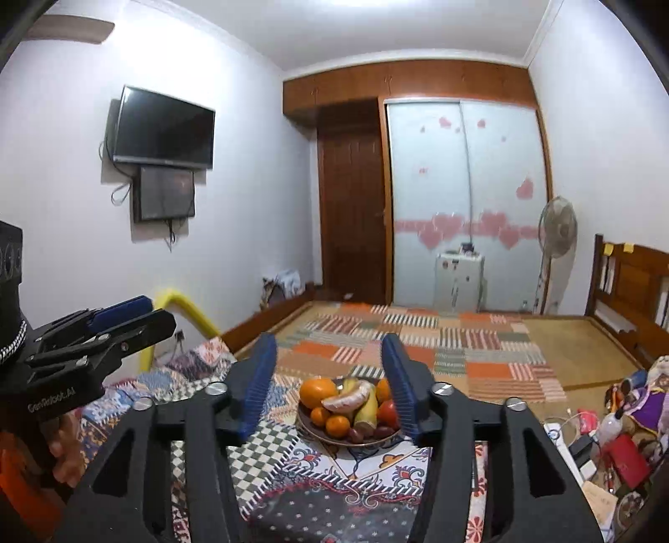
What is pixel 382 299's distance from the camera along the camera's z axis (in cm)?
294.9

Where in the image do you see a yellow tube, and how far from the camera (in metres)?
[188,309], 1.425 metres

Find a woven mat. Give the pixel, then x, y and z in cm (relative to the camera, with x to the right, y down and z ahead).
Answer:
(439, 343), at (49.0, 28.7, 102.4)

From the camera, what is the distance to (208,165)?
1427mm

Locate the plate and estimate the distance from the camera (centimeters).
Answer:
(314, 432), 34.3 centimeters

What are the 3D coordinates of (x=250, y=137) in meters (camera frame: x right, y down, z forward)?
(-0.649, -1.187, 1.898)

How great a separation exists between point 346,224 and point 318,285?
0.855 metres

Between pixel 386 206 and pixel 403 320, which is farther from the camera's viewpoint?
pixel 386 206

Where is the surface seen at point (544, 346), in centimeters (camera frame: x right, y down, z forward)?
(97.3, 31.1, 82.0)

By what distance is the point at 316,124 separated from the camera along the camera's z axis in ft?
8.871

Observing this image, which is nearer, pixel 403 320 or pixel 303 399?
pixel 303 399

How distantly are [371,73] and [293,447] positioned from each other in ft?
9.007

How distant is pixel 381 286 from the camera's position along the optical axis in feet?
9.661

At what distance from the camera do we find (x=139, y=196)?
1.012 meters

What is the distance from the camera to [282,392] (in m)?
0.489

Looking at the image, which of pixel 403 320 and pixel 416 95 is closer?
pixel 403 320

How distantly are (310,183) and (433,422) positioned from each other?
126.11 inches

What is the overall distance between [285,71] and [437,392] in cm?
309.7

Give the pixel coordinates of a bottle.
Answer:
[611,426]

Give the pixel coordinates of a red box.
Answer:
[627,460]

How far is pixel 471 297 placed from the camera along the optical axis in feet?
5.515

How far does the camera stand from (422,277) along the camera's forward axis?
2.191 meters
